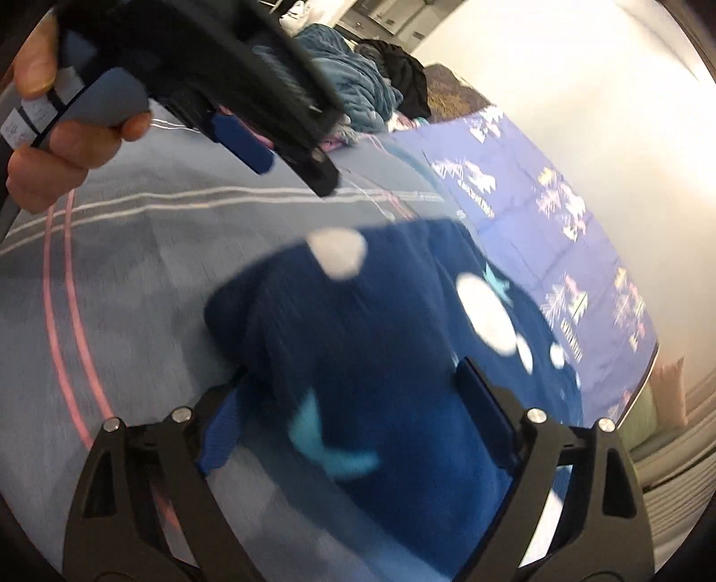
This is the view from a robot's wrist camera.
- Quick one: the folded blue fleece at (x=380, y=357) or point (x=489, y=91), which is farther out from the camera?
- point (x=489, y=91)
